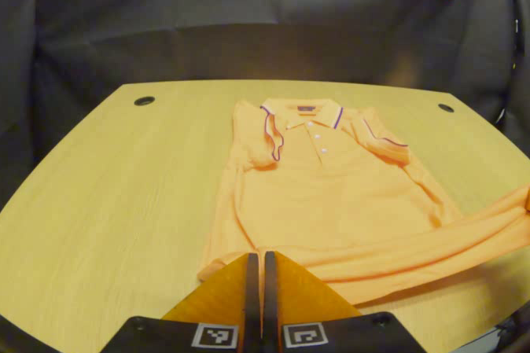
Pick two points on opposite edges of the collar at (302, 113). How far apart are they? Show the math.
Actual size ≈ 15.8 cm
Endpoints: (270, 113), (341, 113)
Size in pixels = 341 - 270 = 71 px
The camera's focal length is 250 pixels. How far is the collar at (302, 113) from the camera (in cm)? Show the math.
Distance = focal length × actual size / size in pixels = 250 × 15.8 / 71 = 55.6 cm
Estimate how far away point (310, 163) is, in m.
0.398
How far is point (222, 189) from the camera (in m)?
0.345
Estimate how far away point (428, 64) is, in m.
0.647
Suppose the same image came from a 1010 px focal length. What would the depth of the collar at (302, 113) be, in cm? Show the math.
Distance = focal length × actual size / size in pixels = 1010 × 15.8 / 71 = 224.8 cm
